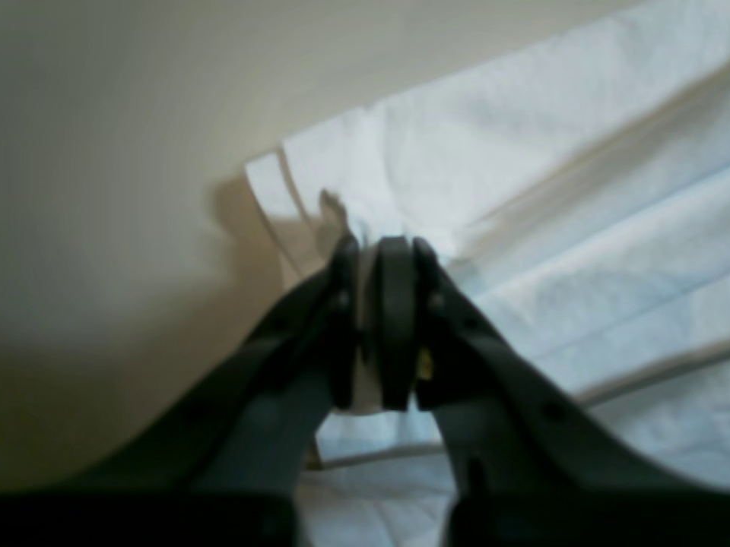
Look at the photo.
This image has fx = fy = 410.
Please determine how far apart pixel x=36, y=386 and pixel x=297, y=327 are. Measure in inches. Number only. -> 7.2
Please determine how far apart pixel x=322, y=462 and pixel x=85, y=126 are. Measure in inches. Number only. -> 6.8
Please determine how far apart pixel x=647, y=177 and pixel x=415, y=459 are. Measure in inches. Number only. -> 5.5
